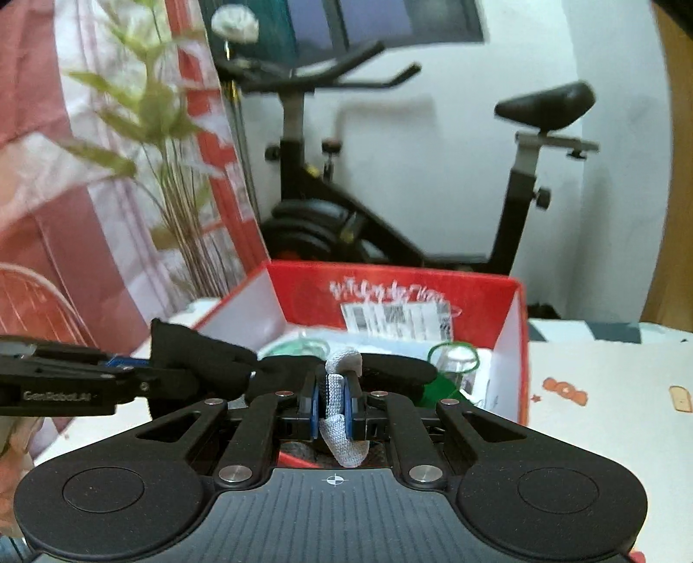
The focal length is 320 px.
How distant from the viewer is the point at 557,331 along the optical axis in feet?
1.247

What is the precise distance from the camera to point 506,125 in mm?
744

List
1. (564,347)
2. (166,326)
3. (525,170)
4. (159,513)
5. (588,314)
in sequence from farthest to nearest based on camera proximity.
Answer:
1. (588,314)
2. (525,170)
3. (564,347)
4. (166,326)
5. (159,513)

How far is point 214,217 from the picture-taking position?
67.6 cm

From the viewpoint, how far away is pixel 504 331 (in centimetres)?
29.2

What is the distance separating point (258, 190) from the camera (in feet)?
3.849

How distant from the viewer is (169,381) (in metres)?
0.166

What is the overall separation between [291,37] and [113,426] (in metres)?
1.394

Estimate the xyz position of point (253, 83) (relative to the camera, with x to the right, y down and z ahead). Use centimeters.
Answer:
(-15.0, -42.6, 51.2)

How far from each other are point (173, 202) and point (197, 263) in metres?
0.145

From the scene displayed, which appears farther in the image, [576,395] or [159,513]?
[576,395]

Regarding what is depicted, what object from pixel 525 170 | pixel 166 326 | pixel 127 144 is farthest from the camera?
pixel 525 170

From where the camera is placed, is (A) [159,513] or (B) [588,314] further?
(B) [588,314]

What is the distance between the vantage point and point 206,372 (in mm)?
179

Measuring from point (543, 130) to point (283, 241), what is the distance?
76.0cm

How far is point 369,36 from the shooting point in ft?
2.781

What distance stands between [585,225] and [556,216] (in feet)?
0.356

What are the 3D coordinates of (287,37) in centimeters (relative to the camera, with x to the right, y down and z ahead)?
(-17.4, -107.5, 97.6)

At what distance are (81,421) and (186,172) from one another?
51.7 centimetres

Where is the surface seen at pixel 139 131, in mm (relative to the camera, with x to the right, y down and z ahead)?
(-359, -321, 467)

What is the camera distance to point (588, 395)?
273mm

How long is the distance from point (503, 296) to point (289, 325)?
27.8 cm

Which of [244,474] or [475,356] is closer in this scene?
[244,474]
